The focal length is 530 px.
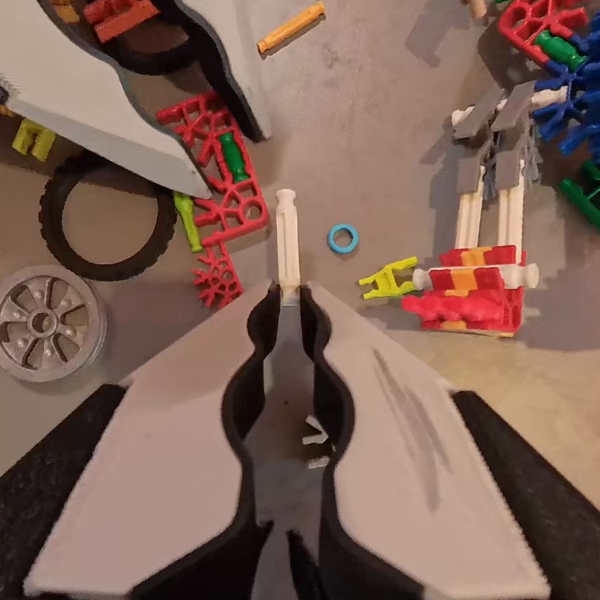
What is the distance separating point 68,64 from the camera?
0.129 metres

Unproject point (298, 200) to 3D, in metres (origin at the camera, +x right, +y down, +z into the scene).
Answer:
(0.000, -0.032, 0.179)

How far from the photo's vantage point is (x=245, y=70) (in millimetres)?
154

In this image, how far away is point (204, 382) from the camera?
95 mm

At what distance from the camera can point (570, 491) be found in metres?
0.075

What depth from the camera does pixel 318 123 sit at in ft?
0.597

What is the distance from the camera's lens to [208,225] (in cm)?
17.9

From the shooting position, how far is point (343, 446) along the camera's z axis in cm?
9.1

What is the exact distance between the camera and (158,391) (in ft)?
0.305

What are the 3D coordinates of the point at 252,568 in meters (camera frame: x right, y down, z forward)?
(-0.013, 0.076, 0.143)

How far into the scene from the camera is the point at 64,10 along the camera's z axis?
181mm
